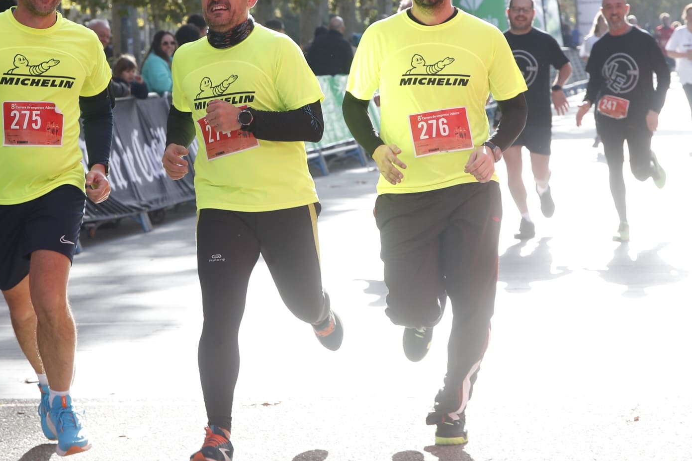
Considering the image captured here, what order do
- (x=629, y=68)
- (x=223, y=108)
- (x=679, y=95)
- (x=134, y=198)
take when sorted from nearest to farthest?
(x=223, y=108) → (x=629, y=68) → (x=134, y=198) → (x=679, y=95)

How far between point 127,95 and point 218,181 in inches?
382

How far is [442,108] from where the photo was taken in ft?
20.2

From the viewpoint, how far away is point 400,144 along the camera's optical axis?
626 centimetres

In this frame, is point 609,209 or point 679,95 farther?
point 679,95

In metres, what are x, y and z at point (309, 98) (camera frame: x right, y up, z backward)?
(-0.13, 0.48, -5.95)

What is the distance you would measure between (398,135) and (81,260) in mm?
6871

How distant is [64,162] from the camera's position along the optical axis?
6.08 metres

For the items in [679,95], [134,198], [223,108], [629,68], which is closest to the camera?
[223,108]

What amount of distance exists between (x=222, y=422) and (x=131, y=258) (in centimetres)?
695

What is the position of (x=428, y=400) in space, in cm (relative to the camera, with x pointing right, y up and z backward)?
(35, -72, -708)

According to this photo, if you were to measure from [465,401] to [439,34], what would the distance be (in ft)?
4.51

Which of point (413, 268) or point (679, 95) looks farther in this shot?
point (679, 95)

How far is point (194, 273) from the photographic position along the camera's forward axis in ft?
37.8

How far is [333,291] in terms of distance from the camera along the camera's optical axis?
1047 centimetres

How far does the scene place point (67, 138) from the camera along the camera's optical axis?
6.11 m

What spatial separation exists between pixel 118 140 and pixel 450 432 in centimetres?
865

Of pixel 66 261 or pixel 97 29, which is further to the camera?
pixel 97 29

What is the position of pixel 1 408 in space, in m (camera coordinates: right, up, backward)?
(-1.50, -0.78, -7.12)

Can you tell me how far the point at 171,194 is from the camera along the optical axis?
51.8ft

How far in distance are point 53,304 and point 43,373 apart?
19.0 inches

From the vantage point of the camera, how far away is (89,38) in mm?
6219

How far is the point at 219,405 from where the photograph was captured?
5.87m
